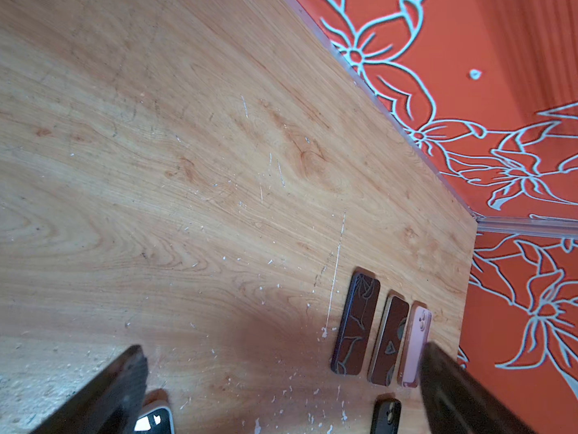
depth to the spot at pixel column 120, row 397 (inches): 3.2
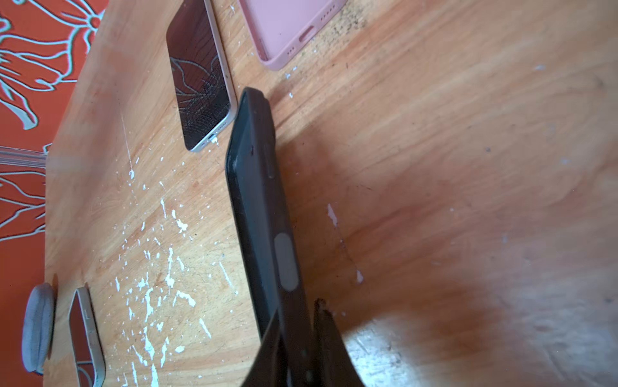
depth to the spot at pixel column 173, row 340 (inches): 8.1
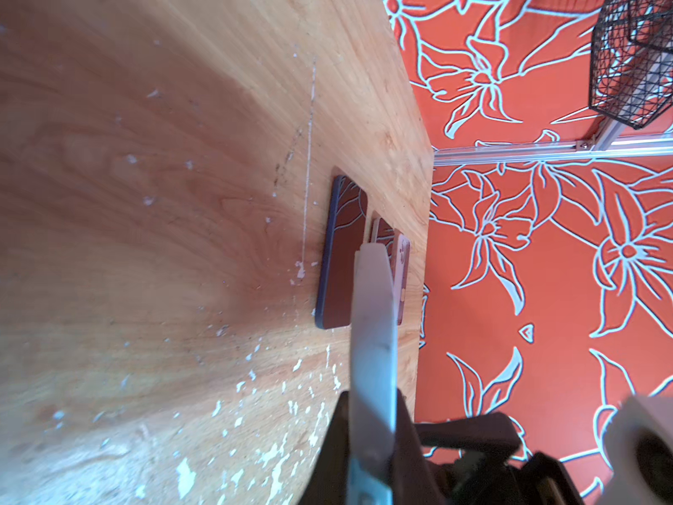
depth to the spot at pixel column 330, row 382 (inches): 12.3
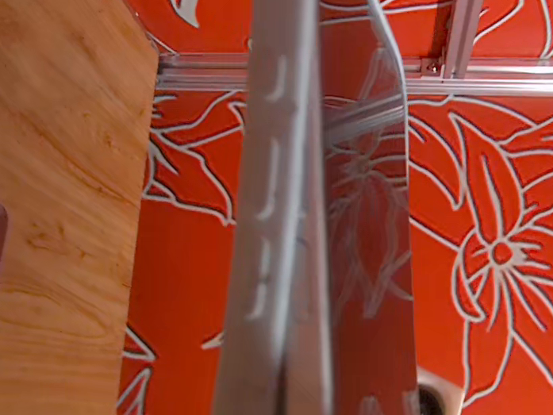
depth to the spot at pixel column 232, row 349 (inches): 2.8
